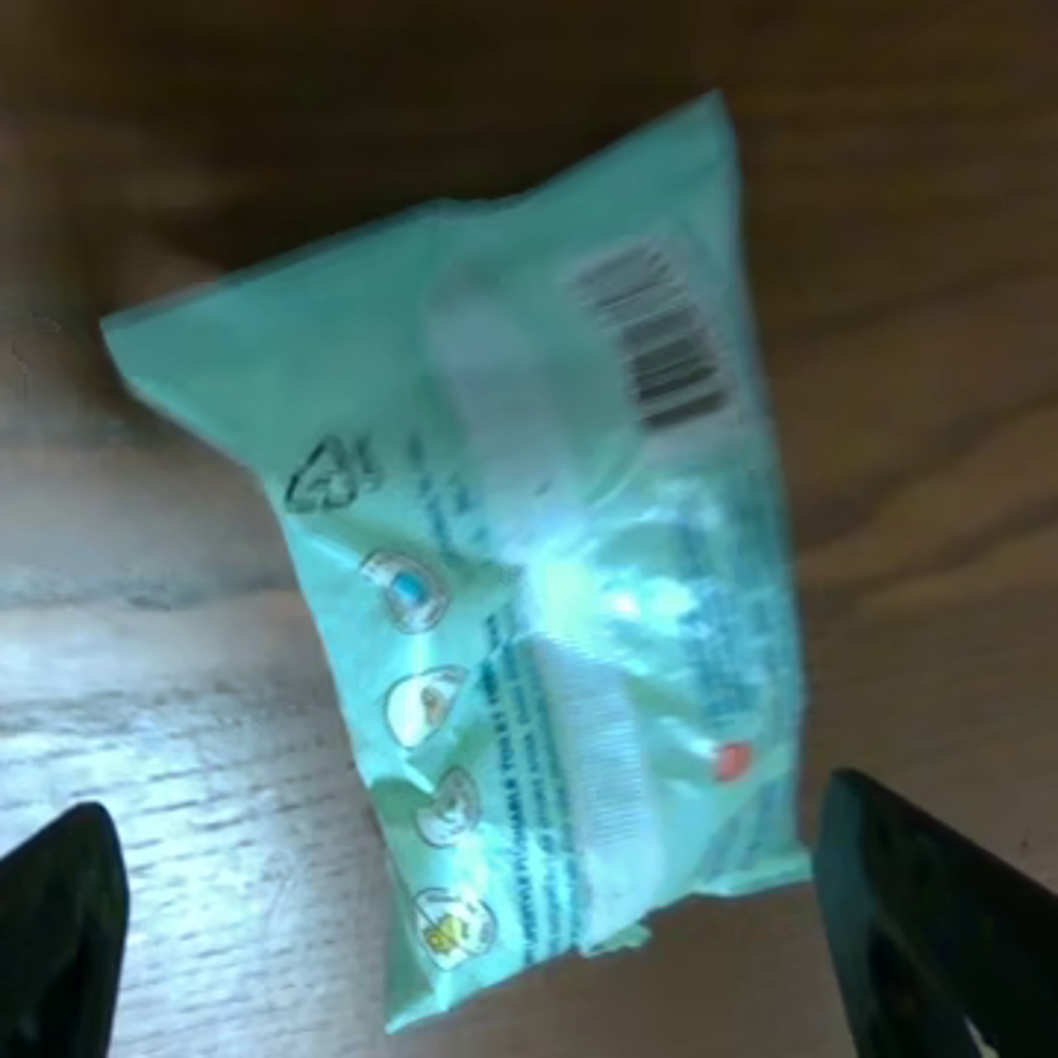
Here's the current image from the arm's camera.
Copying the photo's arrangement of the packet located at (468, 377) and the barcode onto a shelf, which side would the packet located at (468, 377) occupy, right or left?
left
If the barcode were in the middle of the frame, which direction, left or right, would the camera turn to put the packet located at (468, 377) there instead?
left
